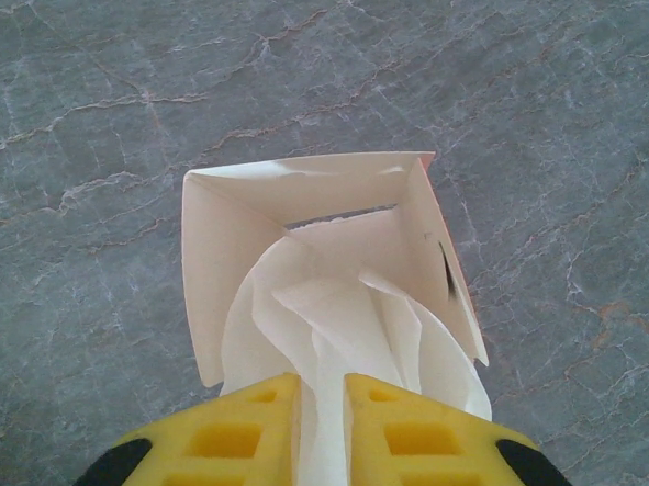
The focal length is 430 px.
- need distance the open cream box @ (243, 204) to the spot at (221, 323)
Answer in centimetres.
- 2.9 centimetres.
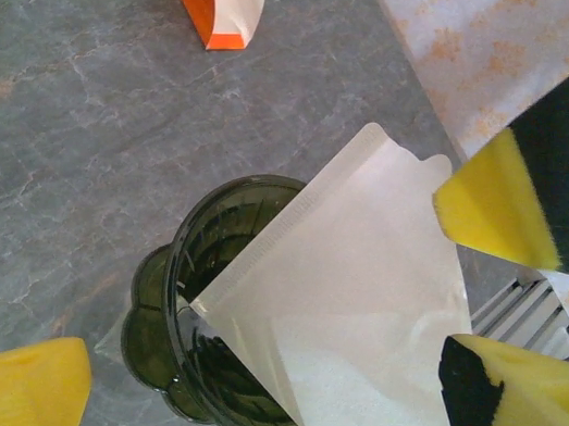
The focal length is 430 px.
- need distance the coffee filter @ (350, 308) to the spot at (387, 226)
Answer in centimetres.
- 3.9 centimetres.
